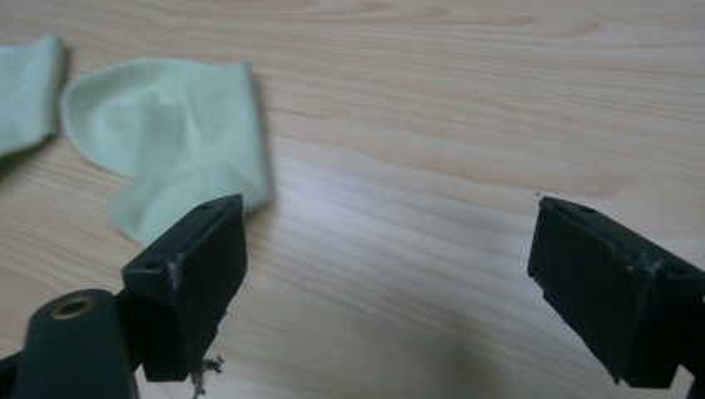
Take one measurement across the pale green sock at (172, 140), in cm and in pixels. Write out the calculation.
Physical span: about 8.6 cm
Endpoints: (100, 165), (256, 113)
Span in the image = sqrt((256 - 100)^2 + (165 - 113)^2) = 164 px
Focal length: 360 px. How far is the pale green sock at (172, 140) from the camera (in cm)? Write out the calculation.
Depth = focal length * physical span / span in the image = 360 * 8.6 / 164 = 18.9 cm
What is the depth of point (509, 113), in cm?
17.0
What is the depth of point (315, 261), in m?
0.144
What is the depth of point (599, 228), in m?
0.076
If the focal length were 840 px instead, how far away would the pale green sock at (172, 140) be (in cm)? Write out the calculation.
Depth = focal length * physical span / span in the image = 840 * 8.6 / 164 = 44.0 cm
